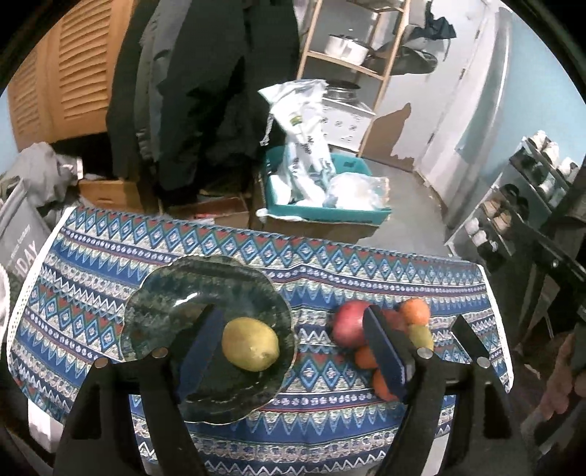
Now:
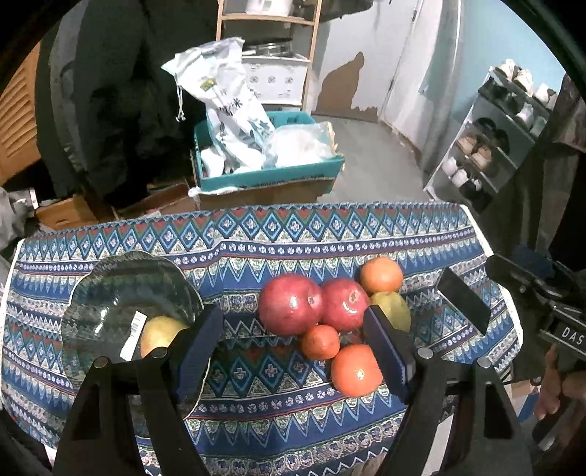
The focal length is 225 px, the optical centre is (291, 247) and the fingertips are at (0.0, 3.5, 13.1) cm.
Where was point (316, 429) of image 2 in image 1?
[355, 425]
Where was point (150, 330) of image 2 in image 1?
[238, 328]
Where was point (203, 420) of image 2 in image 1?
[263, 411]
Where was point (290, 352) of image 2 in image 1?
[345, 361]
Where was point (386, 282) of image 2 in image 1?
[419, 318]
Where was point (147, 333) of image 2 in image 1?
[235, 330]
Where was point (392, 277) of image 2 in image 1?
[423, 315]
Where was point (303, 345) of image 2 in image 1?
[355, 356]
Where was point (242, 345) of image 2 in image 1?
[312, 350]
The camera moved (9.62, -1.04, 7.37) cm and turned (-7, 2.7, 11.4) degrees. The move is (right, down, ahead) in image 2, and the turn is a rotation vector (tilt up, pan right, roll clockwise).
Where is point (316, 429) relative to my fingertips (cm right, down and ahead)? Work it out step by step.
Match in image 1: (355, 425)
Lens distortion: large, but it mostly cancels out here
Corrected for the turn = (355, 425) rotated by (7, -2.7, -11.4) degrees = (367, 369)
Parallax in y = 369 - 429 = -60 px
Pixels from centre = 369 - 247 = 122 px
Depth = (focal length × move down - pixels from centre × move ahead) / parallax = (225 × (-1.04) - 122 × 7.37) / (-60) = (-234 - 899.14) / (-60) = -1133.14 / (-60) = 18.9 cm
Right of the camera ≈ 2.8 cm
Down from the camera ≈ 20.4 cm
Offset = (right, down, depth) - fingertips = (2.8, 20.4, 18.9) - (0.0, 3.5, 13.1) = (2.8, 16.9, 5.8) cm
Between the fingers? no
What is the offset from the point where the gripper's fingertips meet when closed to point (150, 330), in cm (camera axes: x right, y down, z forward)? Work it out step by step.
Match in image 1: (238, 328)
Lens distortion: too large to triangulate
Depth by eye ≈ 19.1 cm
Right of the camera ≈ -14.8 cm
Down from the camera ≈ 8.7 cm
Offset = (right, down, depth) - fingertips = (-14.8, 8.7, 19.1) - (0.0, 3.5, 13.1) = (-14.8, 5.2, 6.0) cm
Between the fingers? no
